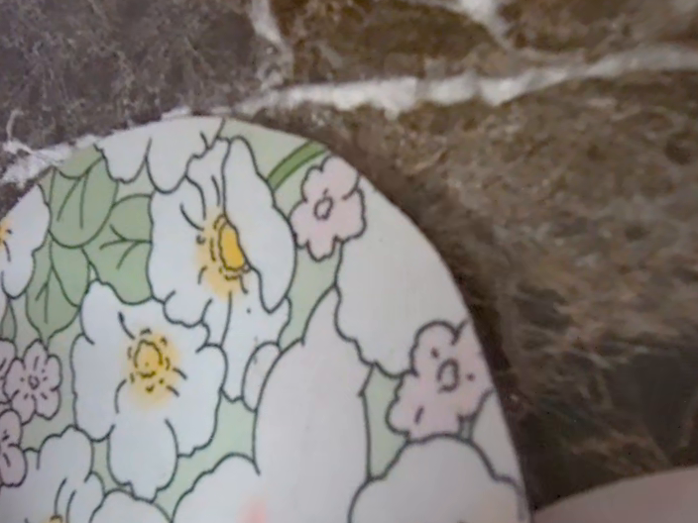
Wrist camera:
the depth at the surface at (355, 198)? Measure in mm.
About 122 mm

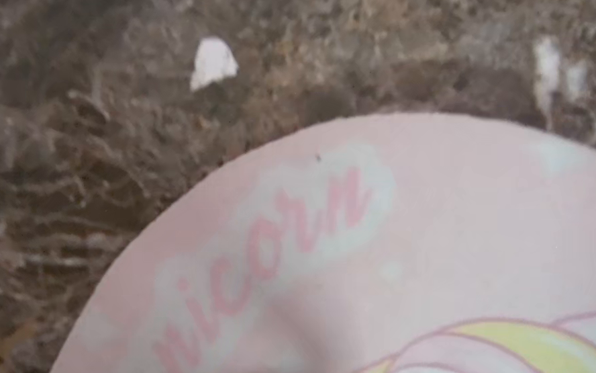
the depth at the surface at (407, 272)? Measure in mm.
About 108 mm

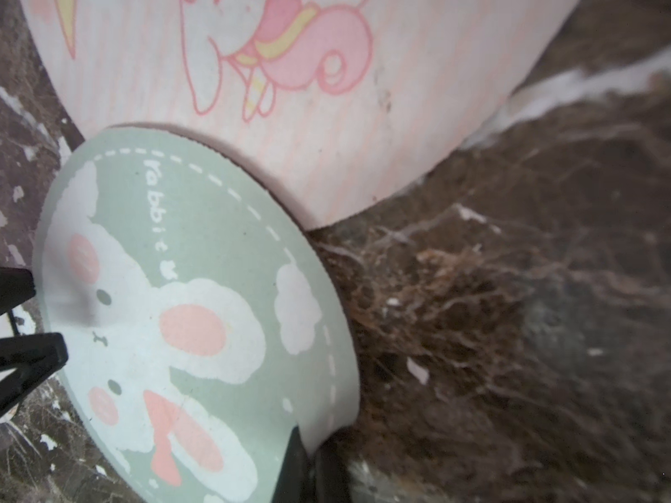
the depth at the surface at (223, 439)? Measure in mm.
About 113 mm

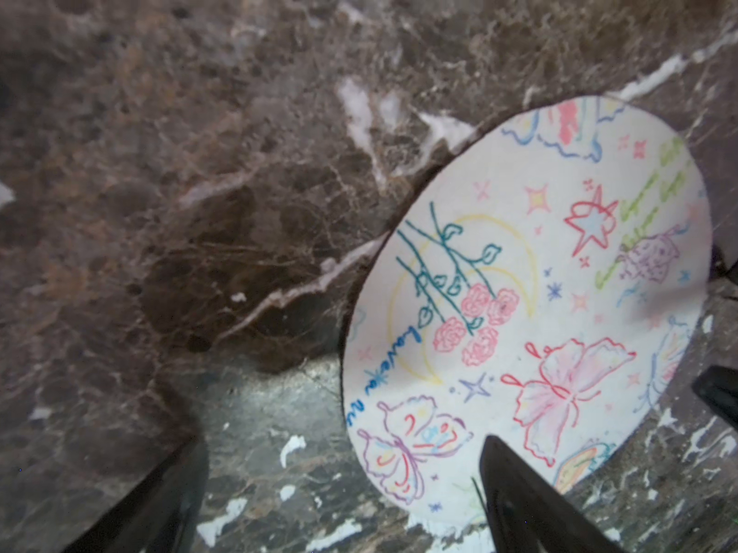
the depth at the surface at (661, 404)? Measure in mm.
About 187 mm

